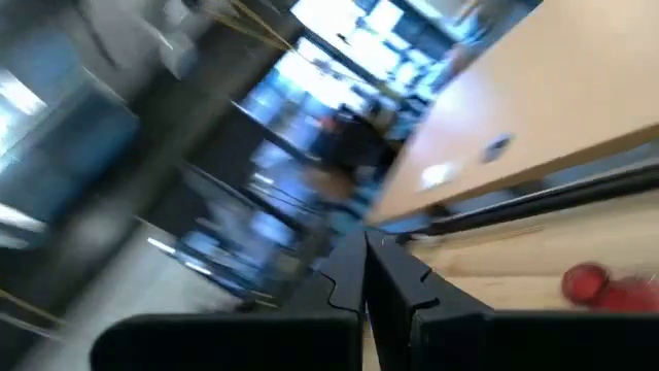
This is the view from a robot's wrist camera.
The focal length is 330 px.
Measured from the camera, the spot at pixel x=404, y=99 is 3.28 m away.
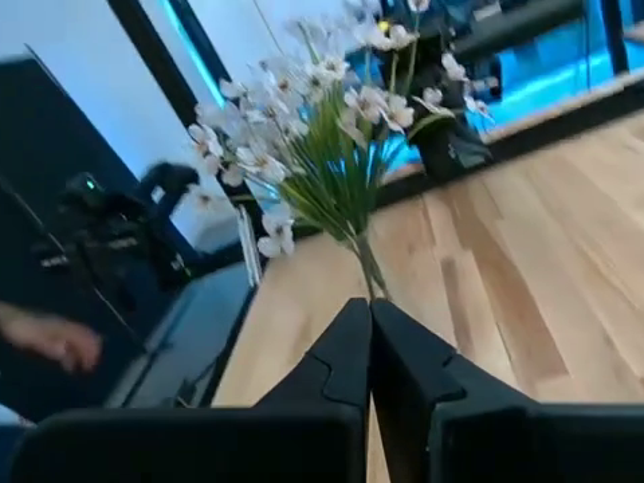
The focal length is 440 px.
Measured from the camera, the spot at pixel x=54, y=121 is 2.41 m away.
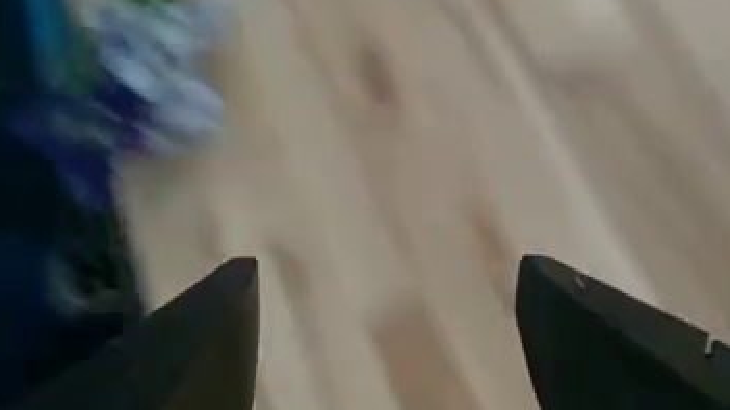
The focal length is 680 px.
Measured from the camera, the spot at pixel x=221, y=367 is 0.08 m away.
